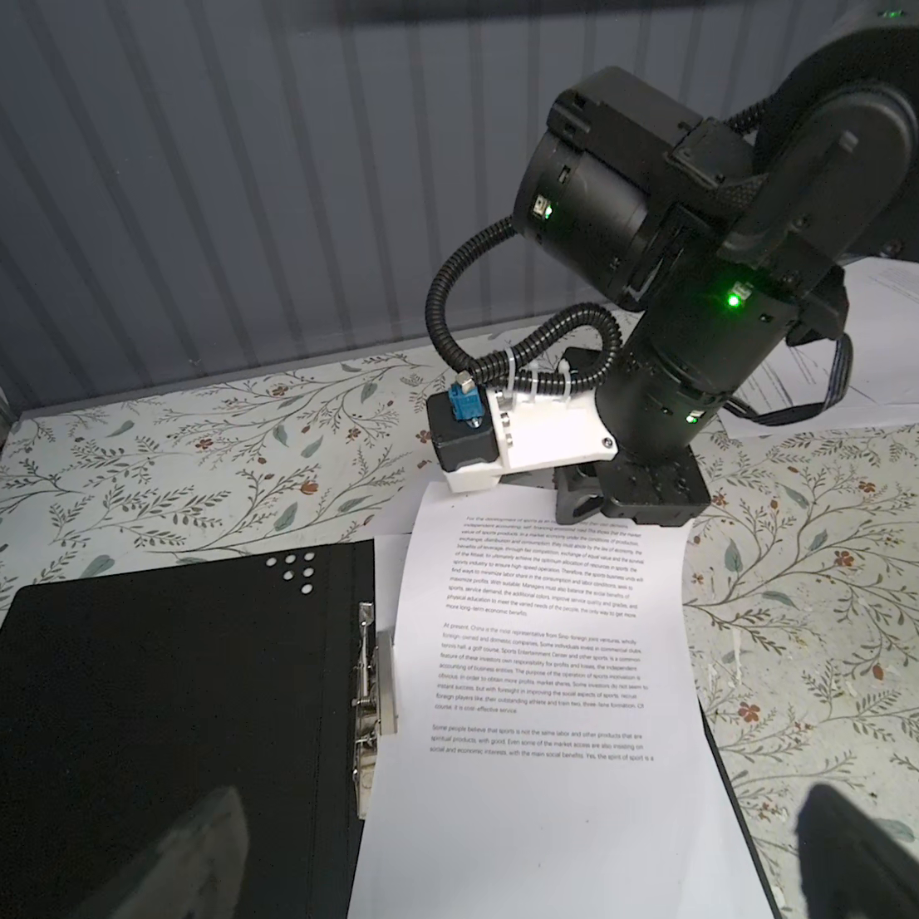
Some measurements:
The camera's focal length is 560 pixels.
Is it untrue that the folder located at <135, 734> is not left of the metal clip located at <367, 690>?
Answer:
Yes
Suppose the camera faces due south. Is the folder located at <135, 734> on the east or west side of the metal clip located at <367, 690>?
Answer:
East
